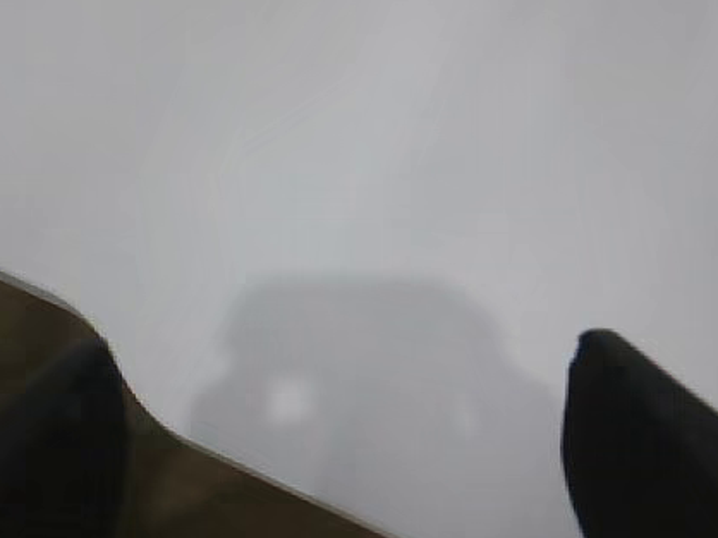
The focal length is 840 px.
Operator: Looking at this photo, what's the depth of the spot at pixel (97, 416) (cm)?
Robot: Approximately 10.7 centimeters
Operator: Need the closer of the spot at pixel (626, 403) and the spot at pixel (687, 141) to the camera.
Robot: The spot at pixel (626, 403)
Operator: Tell me the distance from the viewpoint to the spot at pixel (540, 269). Measure in cm.
Robot: Approximately 29.4 centimeters
Operator: How far apart are the spot at pixel (78, 200) and the spot at pixel (579, 191) in real space, point to point (cm)?
Robot: Approximately 18.0 centimeters
Operator: How much distance separates the camera from the spot at pixel (416, 470) (cm)?
Robot: Approximately 26.9 centimeters
Operator: Depth estimate for the spot at pixel (78, 200), please. Measure in cm.
Robot: Approximately 29.9 centimeters
Operator: The spot at pixel (579, 191) is how far from the camera (cm)?
Robot: Approximately 30.5 centimeters
